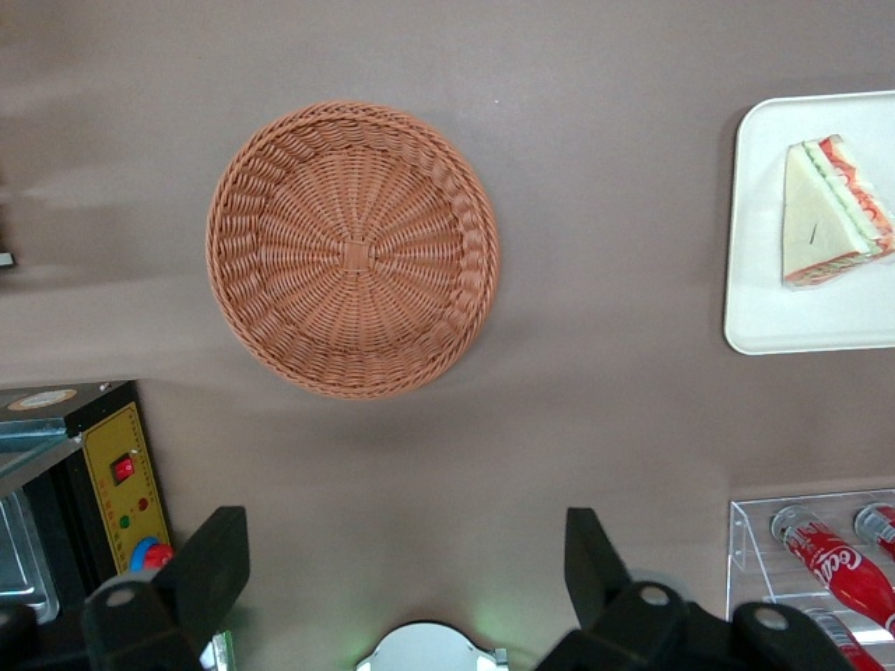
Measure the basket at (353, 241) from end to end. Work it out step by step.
Physical size: about 28.9 cm
Opposite edges: (353, 102), (353, 397)
Size in the image = 397 - 102 = 295 px
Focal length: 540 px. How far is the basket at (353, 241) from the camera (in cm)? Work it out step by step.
Depth = focal length * physical size / size in the image = 540 * 28.9 / 295 = 52.9 cm
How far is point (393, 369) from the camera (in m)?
0.584
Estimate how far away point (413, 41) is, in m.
0.536
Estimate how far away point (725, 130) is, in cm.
55.1
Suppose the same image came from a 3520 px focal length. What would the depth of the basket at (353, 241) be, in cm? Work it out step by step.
Depth = focal length * physical size / size in the image = 3520 * 28.9 / 295 = 344.8 cm
